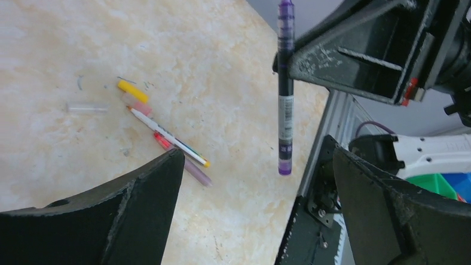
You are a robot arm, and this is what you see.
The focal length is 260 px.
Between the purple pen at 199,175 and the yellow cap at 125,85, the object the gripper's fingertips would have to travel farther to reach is the yellow cap.
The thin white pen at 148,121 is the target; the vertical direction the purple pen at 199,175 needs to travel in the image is up.
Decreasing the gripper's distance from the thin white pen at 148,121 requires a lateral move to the left.
